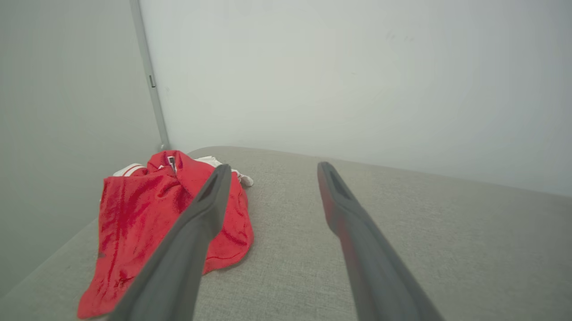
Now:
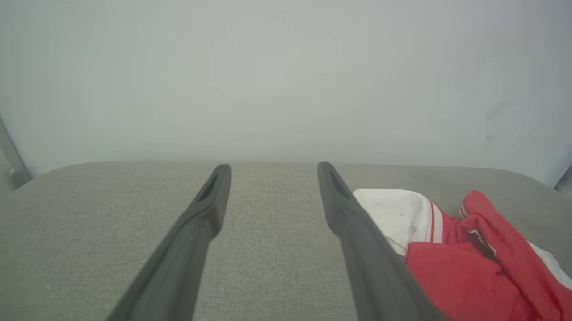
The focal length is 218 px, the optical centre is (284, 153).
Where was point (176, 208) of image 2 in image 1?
[310, 191]
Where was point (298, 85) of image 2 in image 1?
[416, 92]
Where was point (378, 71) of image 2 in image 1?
[513, 81]
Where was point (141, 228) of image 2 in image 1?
[286, 202]
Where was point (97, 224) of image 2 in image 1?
[251, 192]
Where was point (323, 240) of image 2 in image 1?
[459, 247]
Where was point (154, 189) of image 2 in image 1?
[288, 173]
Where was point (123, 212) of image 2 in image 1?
[269, 187]
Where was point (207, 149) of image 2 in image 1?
[313, 147]
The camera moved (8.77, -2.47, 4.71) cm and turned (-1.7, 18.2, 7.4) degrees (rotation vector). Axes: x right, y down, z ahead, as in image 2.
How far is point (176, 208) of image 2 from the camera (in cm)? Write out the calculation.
In image 1: (310, 191)
Lens distortion: small
With the camera's turn undone = (310, 191) rotated by (1.7, -18.2, -7.4) degrees = (245, 186)
Shift in x = 245 − 176 = 69 px
Pixels from centre = 245 − 284 = -39 px
Depth = (focal length × move right − pixels from centre × move ahead) ÷ shift = (218 × 8.77 − (-39) × 4.71) ÷ 69 = (1911.86 − (-183.69)) ÷ 69 = 2095.55 ÷ 69 = 30.4 cm
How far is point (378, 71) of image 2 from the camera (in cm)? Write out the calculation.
In image 1: (513, 81)
Lens distortion: too large to triangulate
Estimated depth ≈ 55.0 cm
